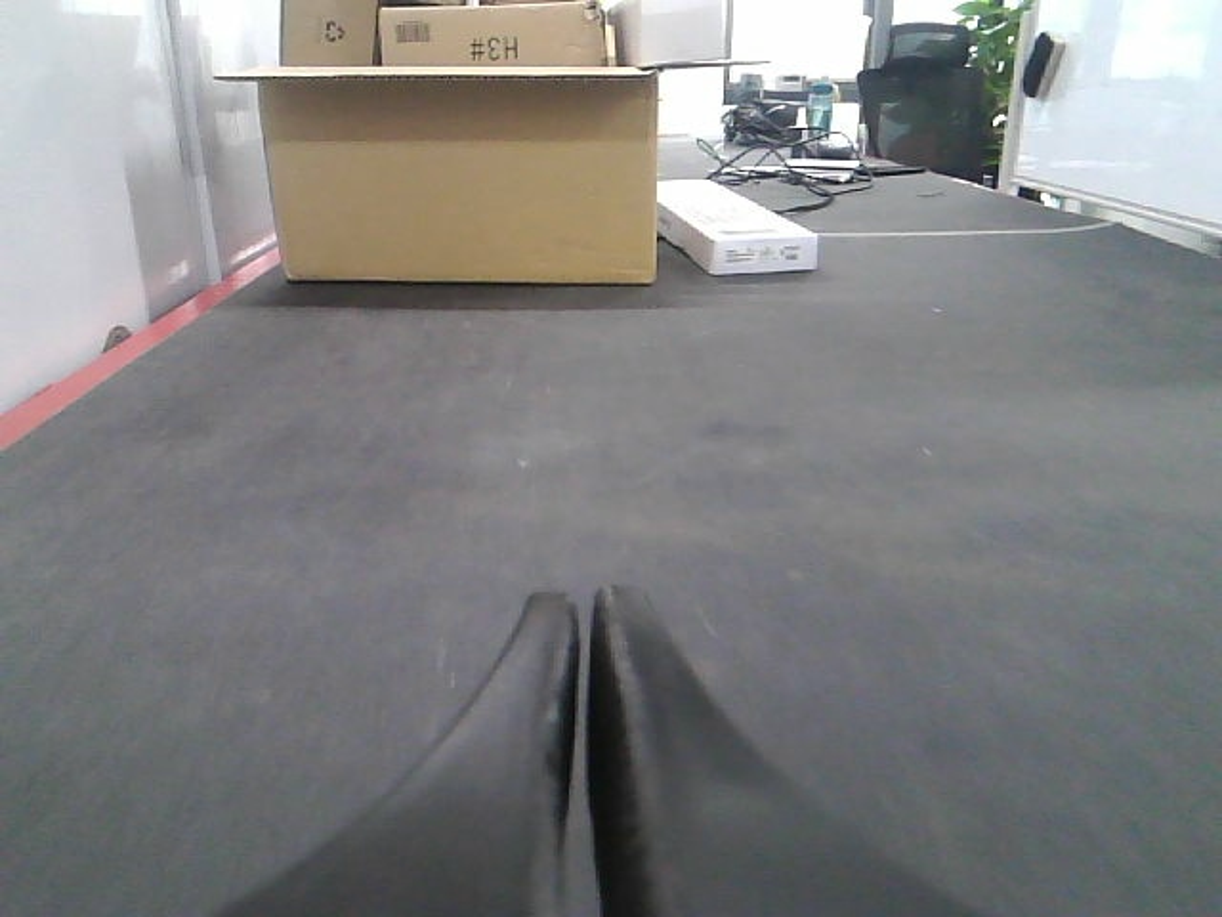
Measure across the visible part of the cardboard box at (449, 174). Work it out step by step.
Actual size ≈ 44.2 cm
Opposite edges: (270, 174), (655, 174)
Size in pixels = 655 - 270 = 385 px
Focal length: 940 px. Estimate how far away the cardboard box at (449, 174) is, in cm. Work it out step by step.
Distance from the camera = focal length · actual size / size in pixels = 940 · 44.2 / 385 = 107.9 cm
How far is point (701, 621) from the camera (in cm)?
45.5
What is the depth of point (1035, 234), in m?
1.43
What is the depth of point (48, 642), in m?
0.44
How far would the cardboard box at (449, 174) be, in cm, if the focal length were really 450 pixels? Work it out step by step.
Distance from the camera = focal length · actual size / size in pixels = 450 · 44.2 / 385 = 51.7 cm
